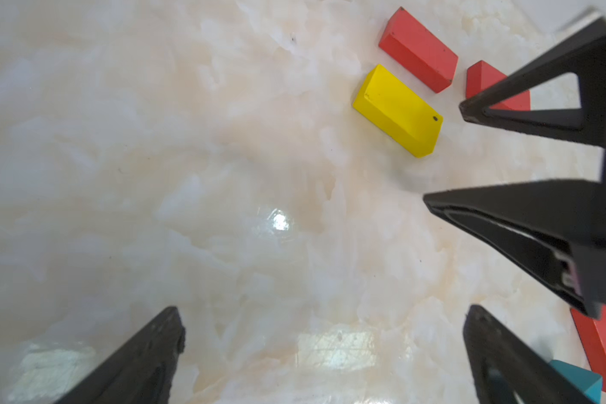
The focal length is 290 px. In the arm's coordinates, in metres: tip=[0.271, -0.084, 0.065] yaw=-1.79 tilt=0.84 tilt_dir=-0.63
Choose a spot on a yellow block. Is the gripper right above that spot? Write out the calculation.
Yellow block: pixel (387, 102)
Where the gripper would land: (278, 297)
Error right in the picture ≈ 0.062 m
Error up in the picture ≈ 0.106 m
Picture right, in the arm's axes = (cos(yaw), sin(yaw)) = (cos(-1.79), sin(-1.79)) = (-0.217, -0.976)
Picture up, in the arm's axes = (-sin(yaw), cos(yaw)) = (0.976, -0.217)
Move = error right × picture right + error up × picture up = 0.062 × (-0.217, -0.976) + 0.106 × (0.976, -0.217) = (0.090, -0.084) m
Target = tip + move = (0.271, -0.084) + (0.090, -0.084) = (0.361, -0.168) m
Distance to move = √(0.090² + (-0.084)²) = 0.123 m
Lined up (within 0.02 m)? 0.123 ≥ 0.02, so no
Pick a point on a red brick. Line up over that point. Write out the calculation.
Red brick: pixel (482, 75)
Where the gripper would land: (278, 297)
Error right in the picture ≈ 0.157 m
Error up in the picture ≈ 0.147 m
Picture right, in the arm's axes = (cos(yaw), sin(yaw)) = (cos(-1.79), sin(-1.79)) = (-0.217, -0.976)
Picture up, in the arm's axes = (-sin(yaw), cos(yaw)) = (0.976, -0.217)
Move = error right × picture right + error up × picture up = 0.157 × (-0.217, -0.976) + 0.147 × (0.976, -0.217) = (0.109, -0.185) m
Target = tip + move = (0.271, -0.084) + (0.109, -0.185) = (0.380, -0.269) m
Distance to move = √(0.109² + (-0.185)²) = 0.215 m
Lined up to begin with (within 0.02 m)? 0.215 ≥ 0.02, so no
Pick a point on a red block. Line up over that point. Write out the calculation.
Red block: pixel (411, 43)
Where the gripper would land: (278, 297)
Error right in the picture ≈ 0.086 m
Error up in the picture ≈ 0.155 m
Picture right, in the arm's axes = (cos(yaw), sin(yaw)) = (cos(-1.79), sin(-1.79)) = (-0.217, -0.976)
Picture up, in the arm's axes = (-sin(yaw), cos(yaw)) = (0.976, -0.217)
Move = error right × picture right + error up × picture up = 0.086 × (-0.217, -0.976) + 0.155 × (0.976, -0.217) = (0.133, -0.118) m
Target = tip + move = (0.271, -0.084) + (0.133, -0.118) = (0.404, -0.202) m
Distance to move = √(0.133² + (-0.118)²) = 0.178 m
Lined up to begin with (within 0.02 m)? 0.178 ≥ 0.02, so no
